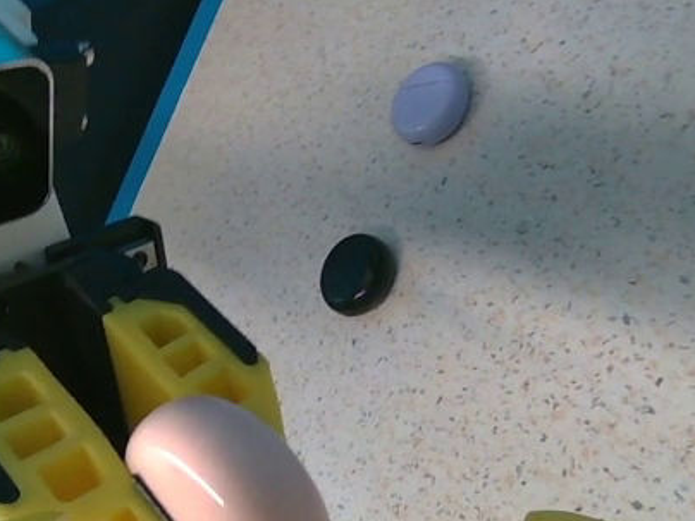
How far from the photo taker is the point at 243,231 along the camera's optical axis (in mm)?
520

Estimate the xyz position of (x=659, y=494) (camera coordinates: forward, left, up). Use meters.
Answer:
(0.257, -0.116, -0.088)

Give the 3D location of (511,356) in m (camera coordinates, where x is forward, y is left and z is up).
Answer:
(0.320, -0.076, -0.045)

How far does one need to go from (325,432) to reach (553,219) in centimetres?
17.1

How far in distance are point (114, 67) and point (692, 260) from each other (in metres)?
0.623

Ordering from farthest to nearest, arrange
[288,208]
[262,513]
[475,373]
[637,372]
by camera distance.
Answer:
[288,208] > [475,373] > [637,372] > [262,513]

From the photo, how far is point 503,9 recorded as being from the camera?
404 millimetres

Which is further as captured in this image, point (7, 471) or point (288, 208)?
point (288, 208)

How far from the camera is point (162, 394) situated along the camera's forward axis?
14.9 centimetres

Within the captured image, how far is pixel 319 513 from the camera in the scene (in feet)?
0.395

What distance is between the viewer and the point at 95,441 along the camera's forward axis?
132 mm

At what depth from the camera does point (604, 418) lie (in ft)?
0.922

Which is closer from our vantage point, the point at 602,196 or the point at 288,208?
the point at 602,196

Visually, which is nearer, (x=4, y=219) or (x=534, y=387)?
(x=4, y=219)

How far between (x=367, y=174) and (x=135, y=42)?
0.419 meters

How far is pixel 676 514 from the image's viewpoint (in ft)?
0.823

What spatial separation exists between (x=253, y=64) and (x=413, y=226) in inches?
11.15

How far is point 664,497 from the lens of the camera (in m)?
0.255

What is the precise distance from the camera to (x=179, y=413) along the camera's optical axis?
0.124m

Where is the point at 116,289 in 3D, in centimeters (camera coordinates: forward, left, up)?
(16.7, 5.9, -0.7)

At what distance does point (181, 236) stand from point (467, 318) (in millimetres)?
322

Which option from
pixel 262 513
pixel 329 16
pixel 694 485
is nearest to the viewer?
pixel 262 513

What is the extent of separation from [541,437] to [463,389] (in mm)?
48
